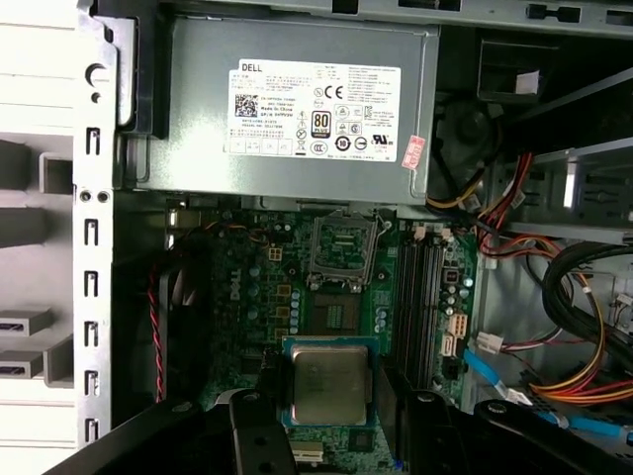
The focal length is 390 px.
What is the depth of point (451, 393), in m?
0.338
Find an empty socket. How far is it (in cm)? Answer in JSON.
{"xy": [336, 315], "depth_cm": 33.1}
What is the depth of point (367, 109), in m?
0.178
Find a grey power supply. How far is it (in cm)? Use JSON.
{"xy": [296, 110], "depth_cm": 17.7}
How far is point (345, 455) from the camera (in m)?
0.343
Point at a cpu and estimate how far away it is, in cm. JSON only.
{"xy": [330, 380], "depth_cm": 15.6}
